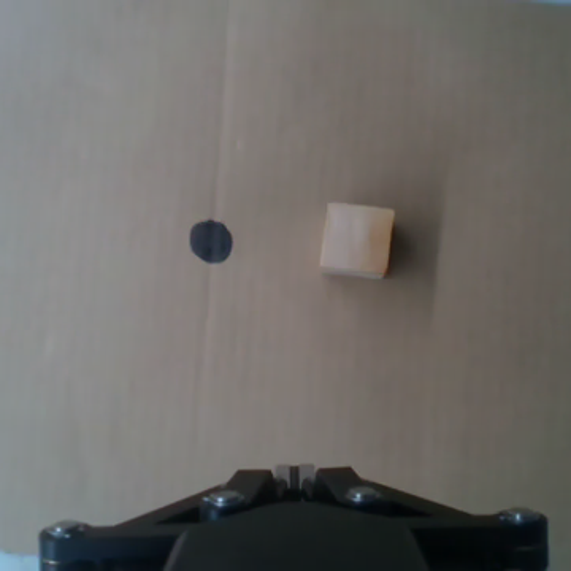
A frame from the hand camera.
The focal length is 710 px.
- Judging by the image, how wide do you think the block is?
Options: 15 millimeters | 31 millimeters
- 31 millimeters
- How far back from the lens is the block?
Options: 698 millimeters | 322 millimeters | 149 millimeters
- 322 millimeters
